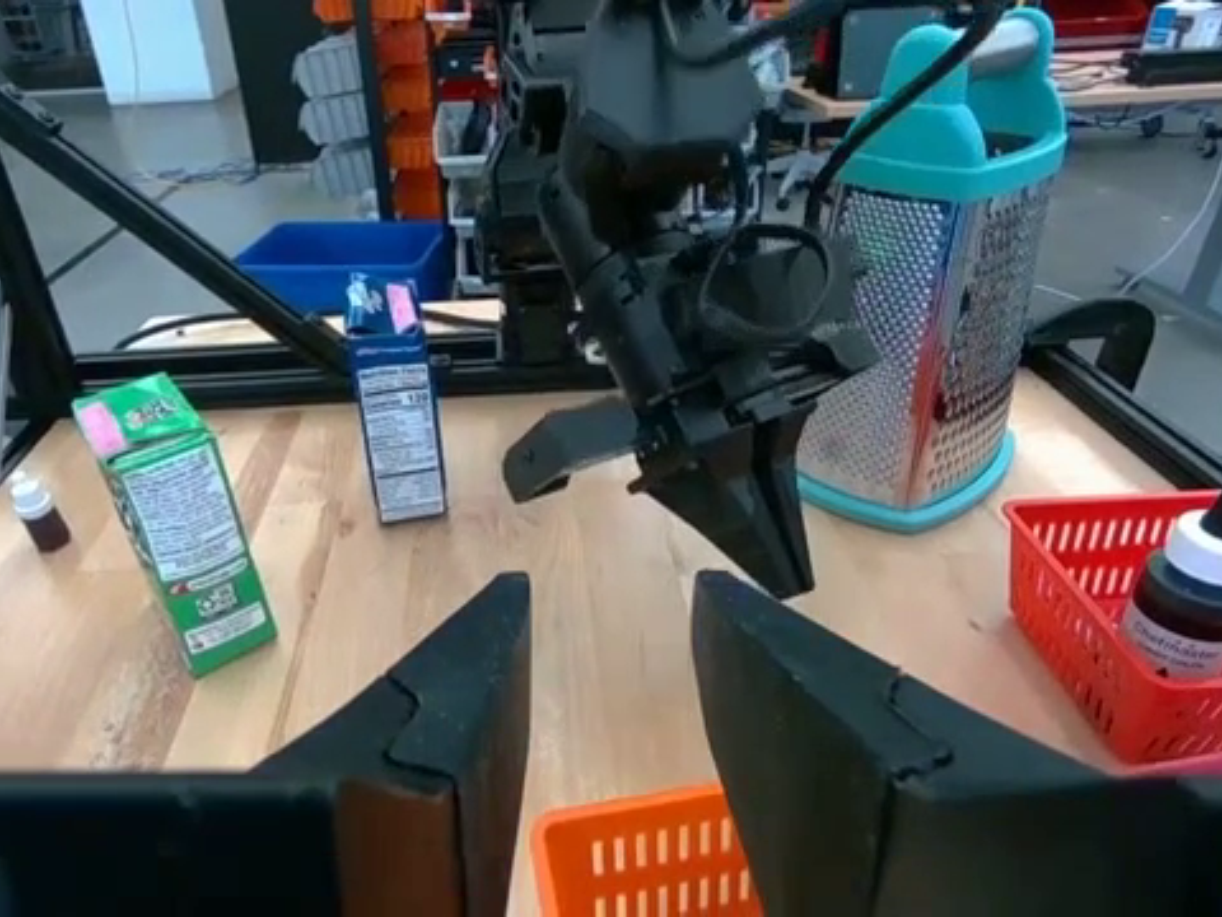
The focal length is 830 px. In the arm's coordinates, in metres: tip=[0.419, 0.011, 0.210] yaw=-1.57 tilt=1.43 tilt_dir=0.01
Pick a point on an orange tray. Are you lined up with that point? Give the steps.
Orange tray: pixel (640, 854)
Where the gripper would land if lowered straight down: below the image
Gap right in the image ~ 0.015 m
Gap up in the image ~ 0.079 m
Image right, in the arm's axes = (cos(yaw), sin(yaw)) = (cos(-1.57), sin(-1.57)) = (0.001, -1.000)
Image up, in the arm's axes = (-sin(yaw), cos(yaw)) = (1.000, 0.001)
Move = gap right * image right + gap up * image up = 0.015 * (0.001, -1.000) + 0.079 * (1.000, 0.001) = (0.079, -0.015) m
Goal = tip + move = (0.419, 0.011) + (0.079, -0.015) = (0.498, -0.004) m
Distance to move = sqrt(0.079**2 + (-0.015)**2) = 0.080 m
Lined up (within 0.02 m)? 0.080 >= 0.02, so no
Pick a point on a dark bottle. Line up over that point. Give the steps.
Dark bottle: pixel (1195, 599)
Where the gripper would land if lowered straight down: below the image
Gap right in the image ~ 0.218 m
Gap up in the image ~ 0.144 m
Image right, in the arm's axes = (cos(yaw), sin(yaw)) = (cos(-1.57), sin(-1.57)) = (0.001, -1.000)
Image up, in the arm's axes = (-sin(yaw), cos(yaw)) = (1.000, 0.001)
Move = gap right * image right + gap up * image up = 0.218 * (0.001, -1.000) + 0.144 * (1.000, 0.001) = (0.144, -0.218) m
Goal = tip + move = (0.419, 0.011) + (0.144, -0.218) = (0.563, -0.207) m
Distance to move = sqrt(0.144**2 + (-0.218)**2) = 0.261 m
Lined up before moving (within 0.02 m)? 0.261 >= 0.02, so no
